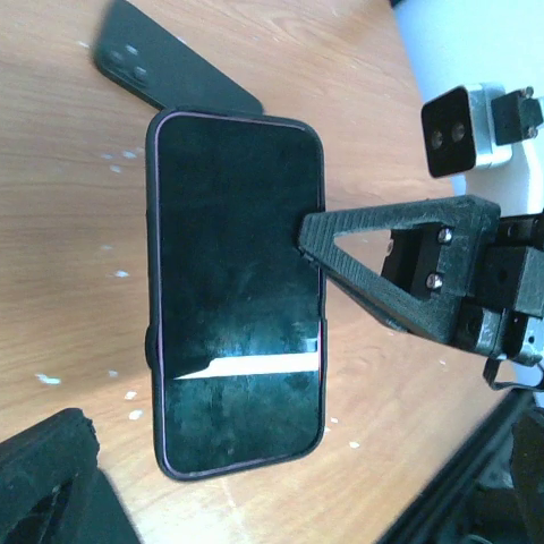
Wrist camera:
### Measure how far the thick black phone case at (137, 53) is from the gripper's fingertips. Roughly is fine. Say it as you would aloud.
thirty-two centimetres

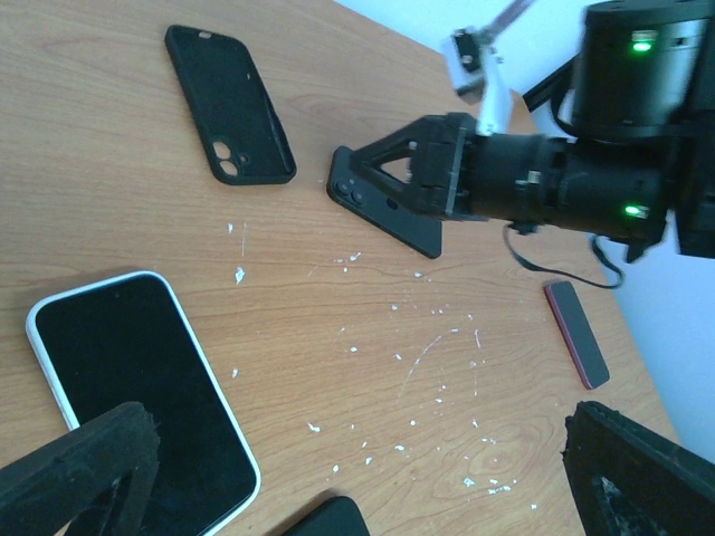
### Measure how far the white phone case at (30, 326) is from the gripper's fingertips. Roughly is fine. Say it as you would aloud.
twenty-one centimetres

